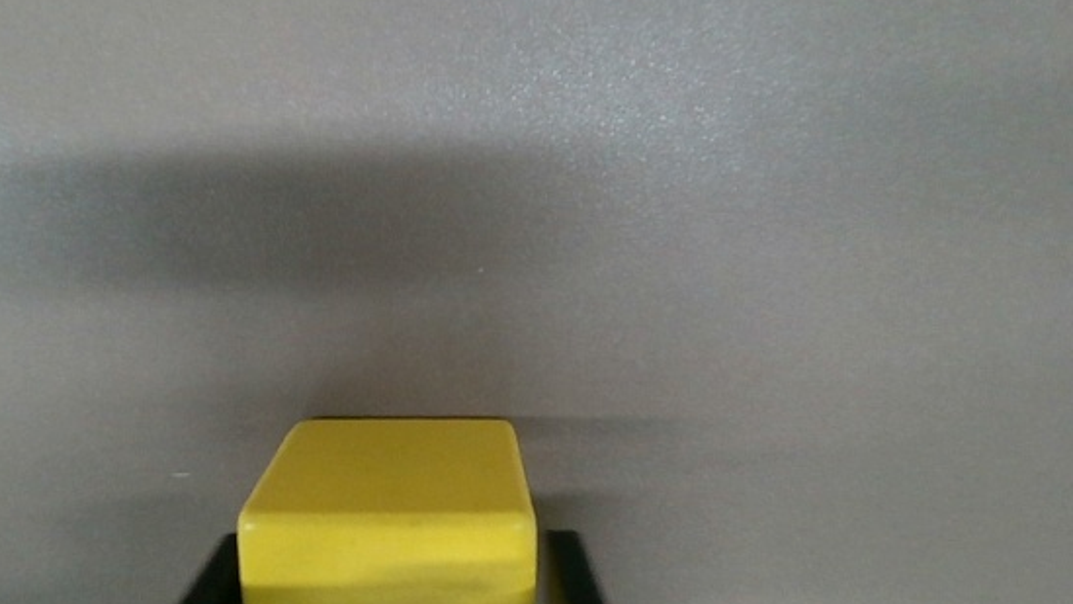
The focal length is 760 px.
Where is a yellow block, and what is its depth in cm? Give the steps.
Position in the image: (384, 526)
Edges: (243, 587), (532, 587)
Apparent size = 532 - 243 = 289 px
True size ≈ 4.8 cm
Distance = focal length · true size / apparent size = 760 · 4.8 / 289 = 12.6 cm
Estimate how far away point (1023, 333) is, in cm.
16.2
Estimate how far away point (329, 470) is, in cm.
14.2
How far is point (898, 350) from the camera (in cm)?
16.3
